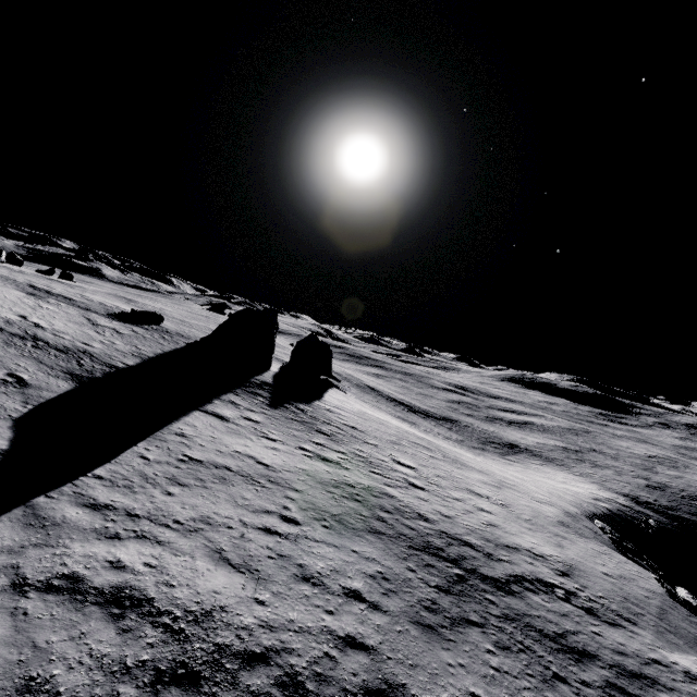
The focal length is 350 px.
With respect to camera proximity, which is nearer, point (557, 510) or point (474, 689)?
point (474, 689)

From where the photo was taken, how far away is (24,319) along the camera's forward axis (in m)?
22.5

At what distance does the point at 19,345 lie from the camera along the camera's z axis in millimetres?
18375

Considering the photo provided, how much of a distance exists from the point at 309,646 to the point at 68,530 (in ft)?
21.7

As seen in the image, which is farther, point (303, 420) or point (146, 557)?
point (303, 420)

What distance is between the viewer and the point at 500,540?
51.0ft

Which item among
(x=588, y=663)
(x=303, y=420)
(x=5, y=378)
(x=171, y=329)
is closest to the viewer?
(x=588, y=663)

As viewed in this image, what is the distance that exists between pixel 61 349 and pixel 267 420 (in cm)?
1263

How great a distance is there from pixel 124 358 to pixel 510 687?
25102 mm

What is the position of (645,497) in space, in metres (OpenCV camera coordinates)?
(49.60, 24.85, 58.25)

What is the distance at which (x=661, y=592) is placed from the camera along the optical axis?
625 inches

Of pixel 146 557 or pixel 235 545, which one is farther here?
pixel 235 545

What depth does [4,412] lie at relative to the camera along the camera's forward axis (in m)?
12.8

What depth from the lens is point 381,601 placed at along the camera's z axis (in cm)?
970

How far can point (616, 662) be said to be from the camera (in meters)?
10.3

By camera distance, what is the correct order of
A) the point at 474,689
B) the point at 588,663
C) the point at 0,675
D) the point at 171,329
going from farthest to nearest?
the point at 171,329 → the point at 588,663 → the point at 474,689 → the point at 0,675

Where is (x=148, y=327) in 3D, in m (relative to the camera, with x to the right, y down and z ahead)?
(-20.41, -2.17, 35.59)

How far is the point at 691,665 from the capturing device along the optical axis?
37.1ft

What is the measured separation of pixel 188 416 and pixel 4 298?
19.1 metres

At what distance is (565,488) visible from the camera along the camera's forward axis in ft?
157

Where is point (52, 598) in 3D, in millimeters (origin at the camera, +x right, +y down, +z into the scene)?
(-5962, 5040, 7027)

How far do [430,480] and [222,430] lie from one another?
1206 cm

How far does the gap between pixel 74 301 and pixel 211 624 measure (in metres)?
38.3
